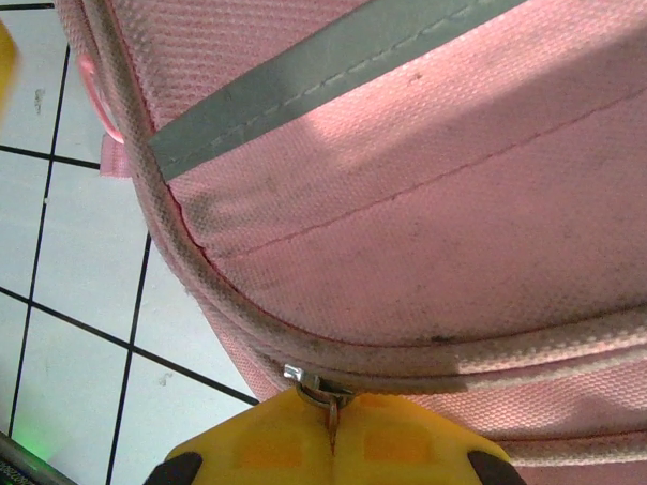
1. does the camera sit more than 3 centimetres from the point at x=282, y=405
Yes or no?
yes
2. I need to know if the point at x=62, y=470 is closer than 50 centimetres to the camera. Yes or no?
yes
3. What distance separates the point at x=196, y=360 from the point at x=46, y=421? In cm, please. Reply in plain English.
The vector from the point at x=196, y=360 to the point at x=46, y=421 has a length of 13.9 centimetres.
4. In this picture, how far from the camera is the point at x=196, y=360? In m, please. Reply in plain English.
Along the camera's viewing axis, the point at x=196, y=360 is 0.223 metres out.
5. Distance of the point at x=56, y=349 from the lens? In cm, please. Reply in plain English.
In camera coordinates, the point at x=56, y=349 has a depth of 27.3 centimetres.
